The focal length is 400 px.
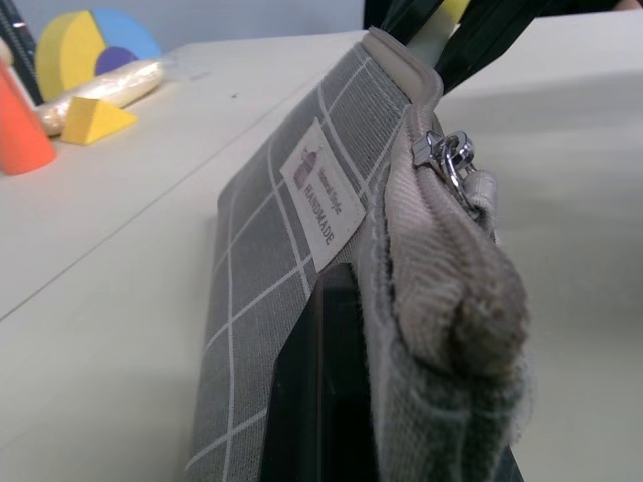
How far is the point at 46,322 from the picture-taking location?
0.706ft

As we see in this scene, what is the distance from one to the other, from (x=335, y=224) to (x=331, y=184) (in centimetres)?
1.7

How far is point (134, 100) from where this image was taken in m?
0.53

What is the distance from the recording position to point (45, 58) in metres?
0.55

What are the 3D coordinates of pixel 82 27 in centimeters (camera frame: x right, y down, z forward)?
(-34.5, -30.6, 57.3)

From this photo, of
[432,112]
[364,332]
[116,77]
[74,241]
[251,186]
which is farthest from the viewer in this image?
[116,77]

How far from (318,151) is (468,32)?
0.207 feet

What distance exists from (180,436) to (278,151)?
11.9 cm

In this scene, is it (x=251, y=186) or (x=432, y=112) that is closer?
(x=432, y=112)

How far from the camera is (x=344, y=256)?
108 millimetres

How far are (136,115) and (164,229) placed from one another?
29.1cm

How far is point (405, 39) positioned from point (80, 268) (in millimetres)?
232

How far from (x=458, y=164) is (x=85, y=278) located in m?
0.24

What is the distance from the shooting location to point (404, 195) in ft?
0.23

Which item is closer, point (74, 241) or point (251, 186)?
point (251, 186)

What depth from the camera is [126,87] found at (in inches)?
20.07

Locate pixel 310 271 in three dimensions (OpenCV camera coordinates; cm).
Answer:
(-0.3, 1.0, 12.0)

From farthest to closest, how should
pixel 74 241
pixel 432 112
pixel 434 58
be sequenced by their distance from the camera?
pixel 74 241
pixel 434 58
pixel 432 112

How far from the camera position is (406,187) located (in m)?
0.07

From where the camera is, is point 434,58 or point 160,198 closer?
point 434,58

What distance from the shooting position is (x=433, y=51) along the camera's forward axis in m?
0.14

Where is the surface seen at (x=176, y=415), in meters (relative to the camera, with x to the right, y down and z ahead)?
(-0.054, 0.066, 0.147)

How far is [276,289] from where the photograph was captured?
0.431 feet
